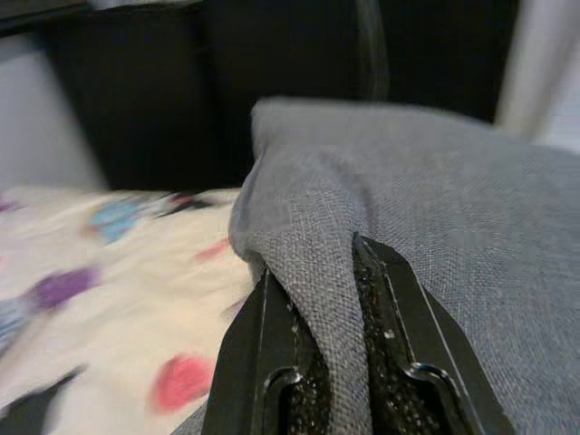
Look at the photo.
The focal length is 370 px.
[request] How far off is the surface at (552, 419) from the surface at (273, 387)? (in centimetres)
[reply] Approx. 6.5 centimetres
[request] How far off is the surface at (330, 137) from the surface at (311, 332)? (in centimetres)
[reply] Approx. 13.3 centimetres
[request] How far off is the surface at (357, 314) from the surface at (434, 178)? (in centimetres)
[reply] Approx. 9.1 centimetres
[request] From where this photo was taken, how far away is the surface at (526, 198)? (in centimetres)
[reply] Approx. 13.9 centimetres
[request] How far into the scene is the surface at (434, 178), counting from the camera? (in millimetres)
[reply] Approx. 144 millimetres
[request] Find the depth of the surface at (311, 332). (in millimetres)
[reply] Approx. 68 millimetres
